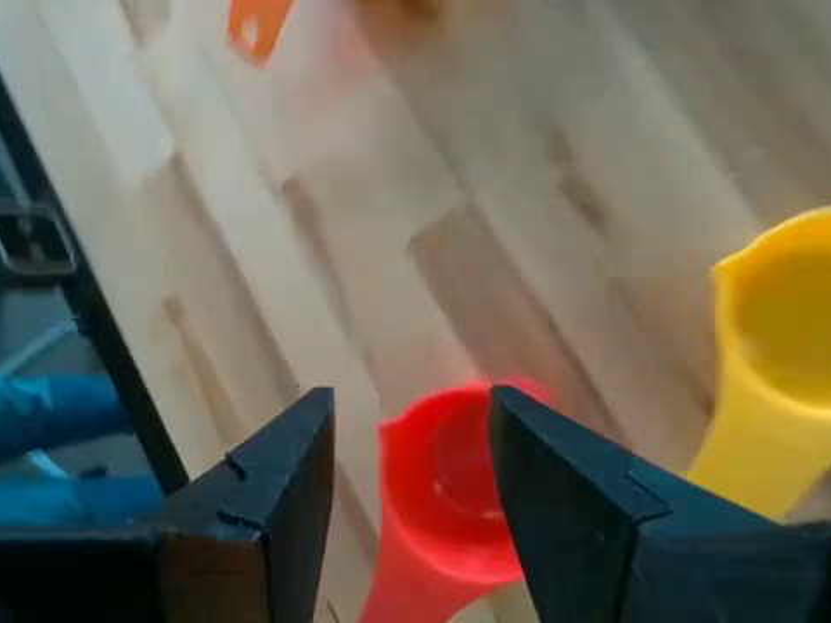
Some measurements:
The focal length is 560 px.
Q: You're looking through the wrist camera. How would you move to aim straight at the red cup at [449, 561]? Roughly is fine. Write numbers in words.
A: Twenty-three millimetres to the right; one hundred twenty-three millimetres down
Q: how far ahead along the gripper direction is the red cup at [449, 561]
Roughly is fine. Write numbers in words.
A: Eighty-six millimetres
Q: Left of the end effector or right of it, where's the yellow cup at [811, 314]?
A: Right
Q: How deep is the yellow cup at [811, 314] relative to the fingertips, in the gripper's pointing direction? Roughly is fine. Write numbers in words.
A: Ninety-eight millimetres
